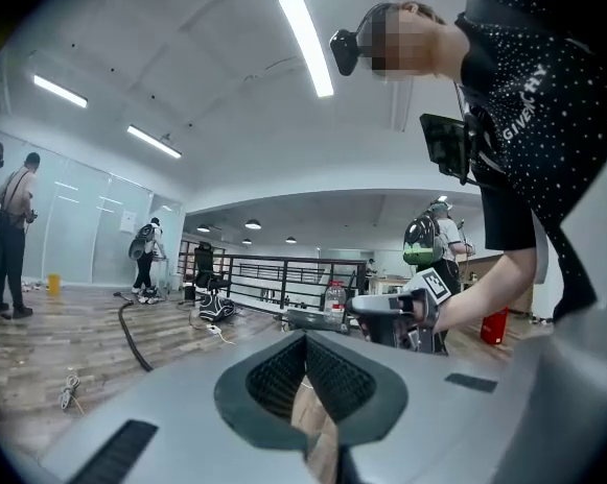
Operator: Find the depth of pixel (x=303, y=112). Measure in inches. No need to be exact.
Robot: approximately 103 inches
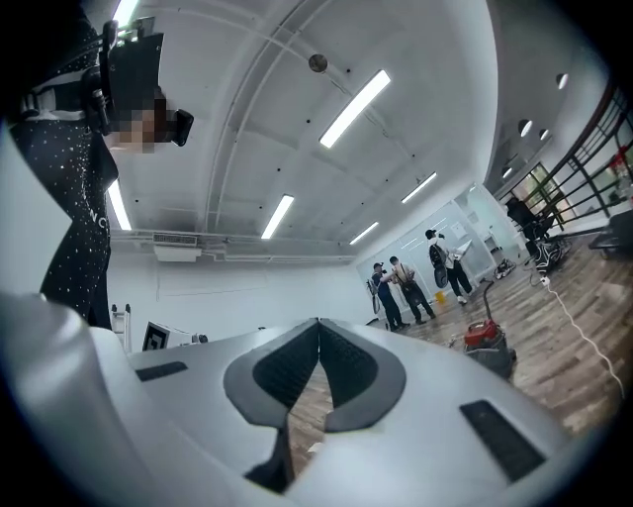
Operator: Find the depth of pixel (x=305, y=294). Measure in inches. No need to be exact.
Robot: approximately 180 inches
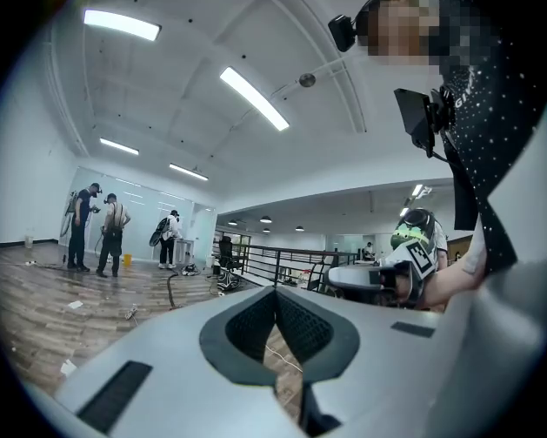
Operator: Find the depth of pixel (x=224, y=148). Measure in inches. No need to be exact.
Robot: approximately 148 inches
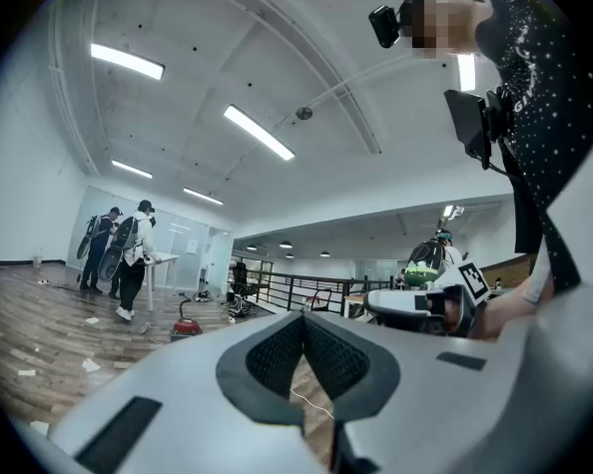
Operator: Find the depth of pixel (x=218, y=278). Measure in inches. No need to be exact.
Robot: approximately 222 inches
